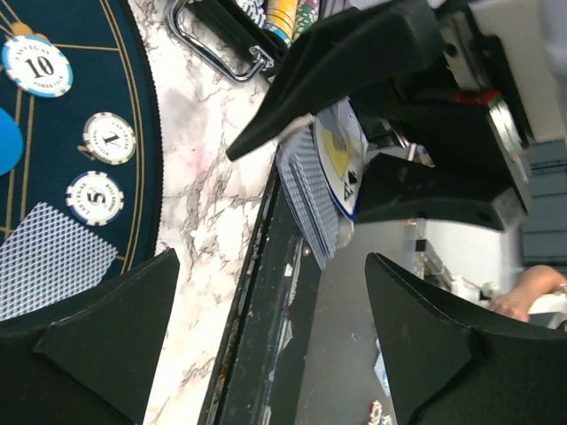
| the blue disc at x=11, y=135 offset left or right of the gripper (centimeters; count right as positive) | -16.3 |
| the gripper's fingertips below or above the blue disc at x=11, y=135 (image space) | below |
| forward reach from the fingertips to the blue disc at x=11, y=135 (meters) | 0.093 |
